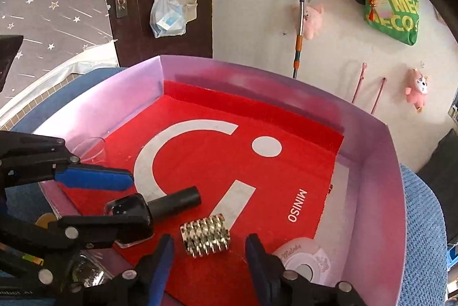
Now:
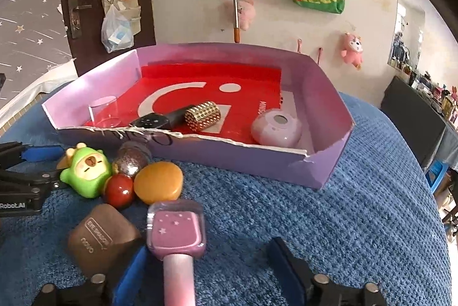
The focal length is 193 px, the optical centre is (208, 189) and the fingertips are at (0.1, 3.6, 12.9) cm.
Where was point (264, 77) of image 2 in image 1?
[317, 138]
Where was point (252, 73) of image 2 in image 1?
[302, 126]
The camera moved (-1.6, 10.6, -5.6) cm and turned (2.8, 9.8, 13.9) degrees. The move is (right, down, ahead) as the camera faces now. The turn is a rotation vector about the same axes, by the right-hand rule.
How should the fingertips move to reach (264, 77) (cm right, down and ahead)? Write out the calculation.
In image 1: (317, 138)
Lens distortion: too large to triangulate
Depth by eye: about 25.8 cm
Right of the camera: about 8.7 cm
Down from the camera: about -17.6 cm
From the fingertips = (right, down, depth) - fingertips = (8.7, -17.6, 25.8) - (0.1, 3.6, 12.9) = (8.6, -21.2, 12.9) cm
If I closed now, would that point be between the fingertips? no
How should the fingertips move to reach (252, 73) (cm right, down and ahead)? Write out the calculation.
In image 1: (302, 126)
Lens distortion: too large to triangulate
Depth by eye: about 25.9 cm
Right of the camera: about 6.9 cm
Down from the camera: about -18.3 cm
From the fingertips = (right, down, depth) - fingertips = (6.9, -18.3, 25.9) - (0.1, 3.6, 12.9) = (6.8, -21.9, 13.0) cm
If I closed now, would that point be between the fingertips? no
